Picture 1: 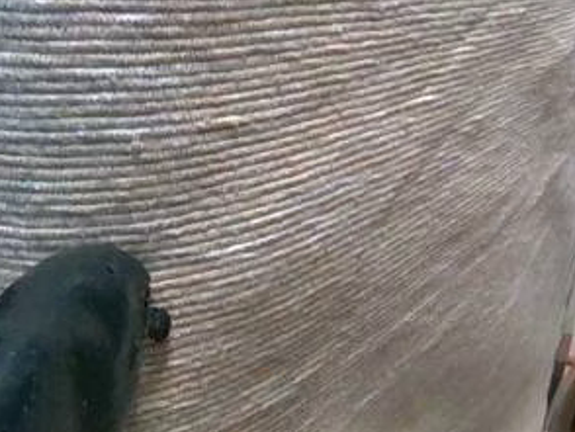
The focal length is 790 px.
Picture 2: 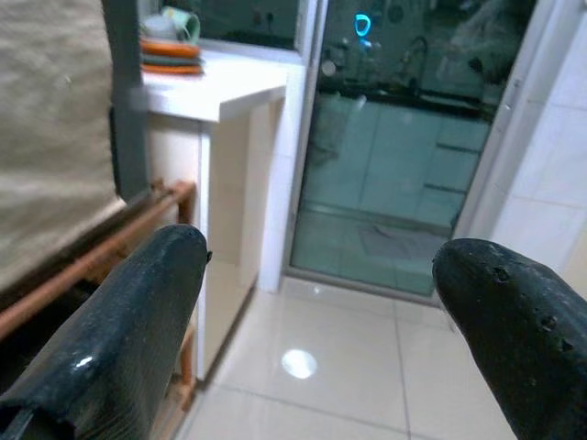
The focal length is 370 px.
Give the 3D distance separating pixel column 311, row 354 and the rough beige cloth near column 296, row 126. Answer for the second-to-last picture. The distance is about 0.05 m.
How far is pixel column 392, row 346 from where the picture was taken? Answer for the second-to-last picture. About 0.18 m from the camera.
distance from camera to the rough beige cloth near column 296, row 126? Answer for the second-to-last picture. I'd estimate 0.12 m.
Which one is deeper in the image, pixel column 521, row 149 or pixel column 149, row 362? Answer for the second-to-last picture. Pixel column 521, row 149 is further away.
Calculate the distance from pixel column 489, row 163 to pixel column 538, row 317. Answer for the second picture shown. Just about 1.17 m.
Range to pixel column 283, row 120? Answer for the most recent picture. The camera is 1.07 m from pixel column 283, row 120.
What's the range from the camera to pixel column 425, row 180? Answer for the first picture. About 0.17 m from the camera.
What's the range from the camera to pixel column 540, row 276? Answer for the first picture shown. Its depth is about 0.28 m.
